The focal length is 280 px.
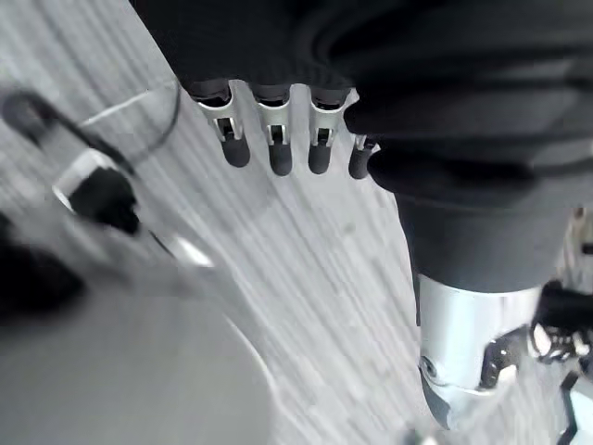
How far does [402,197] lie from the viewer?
70 mm

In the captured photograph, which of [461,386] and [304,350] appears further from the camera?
[304,350]

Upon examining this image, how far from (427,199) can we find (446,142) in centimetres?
1.3

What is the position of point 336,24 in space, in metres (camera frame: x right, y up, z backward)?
(0.006, 0.042, -0.056)

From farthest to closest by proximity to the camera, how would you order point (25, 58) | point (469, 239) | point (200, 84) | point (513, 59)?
point (25, 58)
point (200, 84)
point (469, 239)
point (513, 59)

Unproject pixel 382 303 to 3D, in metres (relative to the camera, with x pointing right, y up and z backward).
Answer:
(0.218, -0.206, -0.783)

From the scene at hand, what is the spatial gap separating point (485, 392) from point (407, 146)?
11.2 centimetres

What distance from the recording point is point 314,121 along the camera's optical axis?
0.539 feet

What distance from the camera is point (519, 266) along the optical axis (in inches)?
2.59

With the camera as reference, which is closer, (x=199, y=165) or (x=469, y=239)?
(x=469, y=239)

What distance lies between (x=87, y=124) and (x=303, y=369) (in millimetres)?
678

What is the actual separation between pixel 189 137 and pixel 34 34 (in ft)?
0.818

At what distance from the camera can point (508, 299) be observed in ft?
0.251

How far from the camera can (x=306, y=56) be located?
0.072 m

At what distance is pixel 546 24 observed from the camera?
0.127ft

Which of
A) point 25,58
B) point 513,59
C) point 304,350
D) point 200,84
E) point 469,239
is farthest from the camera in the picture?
point 304,350

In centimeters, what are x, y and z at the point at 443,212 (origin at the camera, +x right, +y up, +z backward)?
(3.2, 0.4, -6.3)

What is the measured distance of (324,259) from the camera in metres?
0.687

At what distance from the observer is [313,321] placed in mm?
696

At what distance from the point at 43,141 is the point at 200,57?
1.638 feet

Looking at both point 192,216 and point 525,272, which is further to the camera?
point 192,216

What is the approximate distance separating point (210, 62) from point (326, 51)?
1.72 inches

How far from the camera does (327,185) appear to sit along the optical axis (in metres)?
0.658
